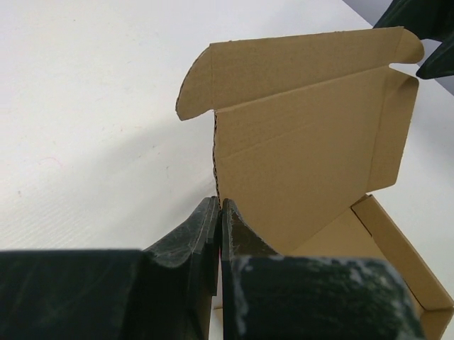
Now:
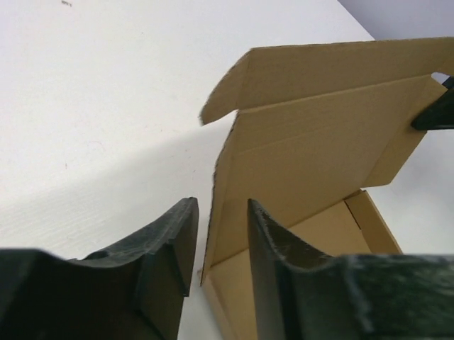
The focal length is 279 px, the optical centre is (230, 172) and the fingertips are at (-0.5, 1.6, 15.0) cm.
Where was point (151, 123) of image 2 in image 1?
[108, 124]
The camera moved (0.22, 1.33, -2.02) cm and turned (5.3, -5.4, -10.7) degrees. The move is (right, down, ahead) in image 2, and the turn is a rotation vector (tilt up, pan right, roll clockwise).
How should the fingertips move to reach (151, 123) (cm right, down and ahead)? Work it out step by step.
Same point in image 1: (108, 124)
Lens distortion: small
Corrected for the turn = (108, 124) rotated by (-5.3, 5.4, 10.7) degrees = (148, 133)
Shift in y = 133 - 123 = 10 px
Pixels from centre = 133 - 172 = -39 px
Depth = (focal length * move down - pixels from centre * move ahead) / shift = (279 * 1.33 - (-39) * (-2.02)) / 10 = (371.07 - 78.78) / 10 = 292.29 / 10 = 29.2 cm
Right of the camera = (x - centre x) * depth / focal length = (151 - 230) * 29.2 / 279 = -8.3 cm
Down from the camera = (y - centre y) * depth / focal length = (123 - 172) * 29.2 / 279 = -5.1 cm
Offset = (right, down, depth) - fingertips = (-8.3, -5.1, 29.2) - (-0.5, 1.6, 15.0) = (-7.8, -6.7, 14.2) cm
Between the fingers? no
